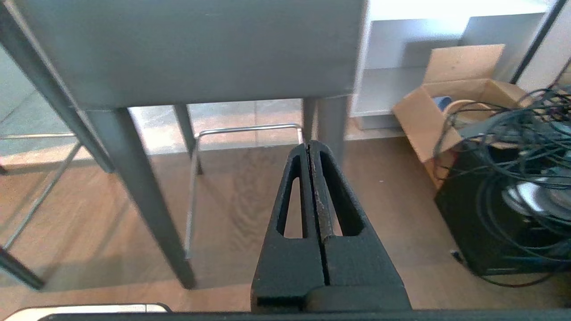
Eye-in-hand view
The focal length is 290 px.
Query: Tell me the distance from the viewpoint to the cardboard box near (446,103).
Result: Roughly 95.1 cm
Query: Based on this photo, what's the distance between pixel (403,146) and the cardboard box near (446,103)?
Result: Roughly 20.2 cm
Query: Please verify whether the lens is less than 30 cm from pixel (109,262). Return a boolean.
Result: False
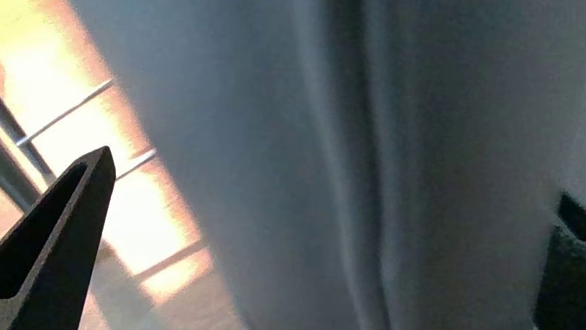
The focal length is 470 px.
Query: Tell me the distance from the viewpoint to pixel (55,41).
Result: Roughly 150.2 cm
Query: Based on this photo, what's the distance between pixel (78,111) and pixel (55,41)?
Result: Roughly 44.6 cm
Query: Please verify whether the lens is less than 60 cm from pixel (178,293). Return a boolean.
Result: False
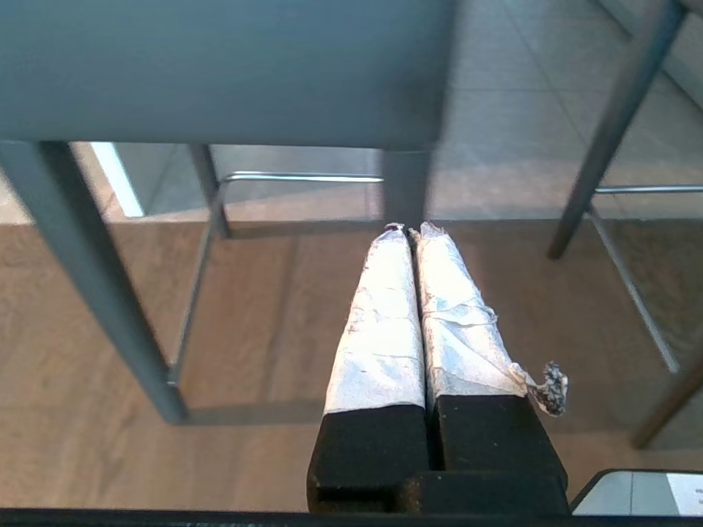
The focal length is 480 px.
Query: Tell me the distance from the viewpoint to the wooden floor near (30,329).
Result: Roughly 87.6 cm
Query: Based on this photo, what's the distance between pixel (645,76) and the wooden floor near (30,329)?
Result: Roughly 110.3 cm
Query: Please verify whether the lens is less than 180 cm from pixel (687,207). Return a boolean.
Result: True
